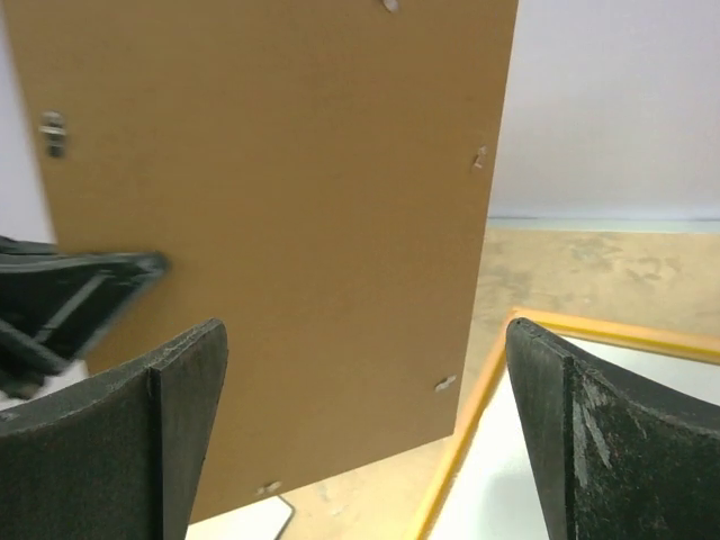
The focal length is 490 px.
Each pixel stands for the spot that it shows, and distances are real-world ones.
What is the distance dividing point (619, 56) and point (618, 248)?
0.757 ft

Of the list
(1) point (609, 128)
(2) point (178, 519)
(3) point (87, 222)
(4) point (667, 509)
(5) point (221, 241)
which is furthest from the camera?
(1) point (609, 128)

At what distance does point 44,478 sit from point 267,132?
0.247 metres

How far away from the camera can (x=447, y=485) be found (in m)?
0.522

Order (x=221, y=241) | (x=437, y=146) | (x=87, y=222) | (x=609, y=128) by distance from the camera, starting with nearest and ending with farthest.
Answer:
(x=87, y=222) → (x=221, y=241) → (x=437, y=146) → (x=609, y=128)

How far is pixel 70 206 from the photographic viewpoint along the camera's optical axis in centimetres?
26.0

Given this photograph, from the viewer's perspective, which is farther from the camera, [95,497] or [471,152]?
[471,152]

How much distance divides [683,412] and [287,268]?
0.276 meters

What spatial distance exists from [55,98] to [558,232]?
599 mm

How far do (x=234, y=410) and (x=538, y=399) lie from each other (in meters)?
0.285

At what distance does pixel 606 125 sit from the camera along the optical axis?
52.9 cm

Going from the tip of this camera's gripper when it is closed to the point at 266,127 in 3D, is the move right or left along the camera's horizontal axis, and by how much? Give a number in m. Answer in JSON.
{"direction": "left", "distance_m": 0.056}

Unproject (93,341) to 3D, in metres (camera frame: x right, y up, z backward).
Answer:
(-0.151, -0.041, -0.278)

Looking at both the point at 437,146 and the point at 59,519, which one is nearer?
the point at 59,519

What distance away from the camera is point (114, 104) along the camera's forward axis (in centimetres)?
24.9

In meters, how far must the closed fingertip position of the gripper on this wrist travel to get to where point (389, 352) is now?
0.261

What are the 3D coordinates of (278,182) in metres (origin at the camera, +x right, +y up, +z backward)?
(-0.050, 0.054, -0.303)

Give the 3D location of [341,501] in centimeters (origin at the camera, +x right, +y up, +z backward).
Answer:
(-2.3, -28.3, -59.2)

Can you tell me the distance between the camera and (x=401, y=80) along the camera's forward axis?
0.309 m

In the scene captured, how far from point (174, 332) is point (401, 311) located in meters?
0.169

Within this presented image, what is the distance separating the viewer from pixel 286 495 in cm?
64.4

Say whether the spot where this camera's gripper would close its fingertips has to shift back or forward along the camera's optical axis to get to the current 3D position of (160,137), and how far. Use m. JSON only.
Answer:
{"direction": "forward", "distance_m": 0.116}

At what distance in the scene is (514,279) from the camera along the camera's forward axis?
25.83 inches

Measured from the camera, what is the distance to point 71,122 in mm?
244

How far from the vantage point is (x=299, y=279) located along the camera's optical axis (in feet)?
1.110

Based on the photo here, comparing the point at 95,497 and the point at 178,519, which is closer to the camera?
the point at 95,497

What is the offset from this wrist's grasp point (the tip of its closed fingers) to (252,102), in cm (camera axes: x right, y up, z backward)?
(-6.2, 11.2, -12.8)
